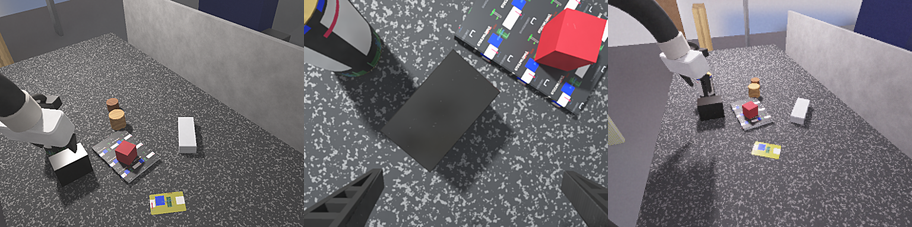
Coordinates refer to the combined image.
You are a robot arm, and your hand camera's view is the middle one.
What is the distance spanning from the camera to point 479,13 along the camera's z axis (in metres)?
0.221

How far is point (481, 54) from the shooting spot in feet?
0.748

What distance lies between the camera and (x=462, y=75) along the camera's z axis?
163 mm

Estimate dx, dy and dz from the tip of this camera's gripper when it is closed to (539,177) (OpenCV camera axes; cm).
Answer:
(9.8, 4.9, 15.0)

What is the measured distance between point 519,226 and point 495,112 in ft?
0.486

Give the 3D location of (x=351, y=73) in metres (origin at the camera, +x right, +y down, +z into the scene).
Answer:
(-0.111, -0.042, 0.205)

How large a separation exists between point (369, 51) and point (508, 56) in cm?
15.0

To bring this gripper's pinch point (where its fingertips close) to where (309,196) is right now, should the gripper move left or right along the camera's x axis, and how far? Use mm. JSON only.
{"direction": "left", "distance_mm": 178}

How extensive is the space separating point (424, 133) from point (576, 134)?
0.200 m

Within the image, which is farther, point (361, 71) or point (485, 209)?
point (485, 209)

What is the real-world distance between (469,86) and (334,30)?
106 mm

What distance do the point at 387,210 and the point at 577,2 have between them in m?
0.337

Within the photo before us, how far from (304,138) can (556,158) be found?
304 millimetres

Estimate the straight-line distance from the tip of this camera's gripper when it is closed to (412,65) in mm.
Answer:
173

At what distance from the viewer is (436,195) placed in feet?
0.773

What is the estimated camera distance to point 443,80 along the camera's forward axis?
0.530 feet

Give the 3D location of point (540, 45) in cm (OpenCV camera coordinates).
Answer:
(9.6, -7.7, 22.0)

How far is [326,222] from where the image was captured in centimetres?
6.2

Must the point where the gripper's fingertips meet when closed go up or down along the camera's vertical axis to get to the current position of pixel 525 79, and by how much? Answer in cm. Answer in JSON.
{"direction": "up", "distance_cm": 7.2}

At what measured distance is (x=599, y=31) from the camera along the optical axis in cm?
18.7

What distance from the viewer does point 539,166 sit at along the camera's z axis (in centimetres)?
24.5

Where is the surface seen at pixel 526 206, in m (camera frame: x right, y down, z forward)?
(0.090, 0.118, 0.245)

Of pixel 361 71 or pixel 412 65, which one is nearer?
pixel 361 71

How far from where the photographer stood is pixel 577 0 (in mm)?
229
